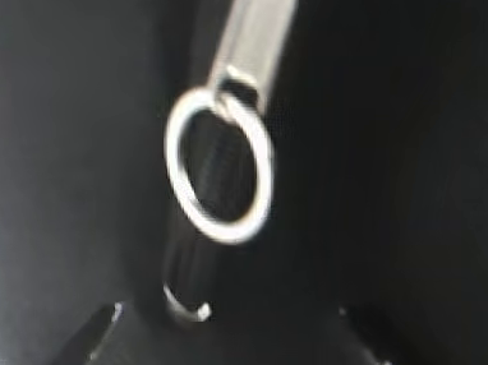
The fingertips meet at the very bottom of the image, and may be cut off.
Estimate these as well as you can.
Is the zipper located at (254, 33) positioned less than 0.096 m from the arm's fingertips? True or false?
True
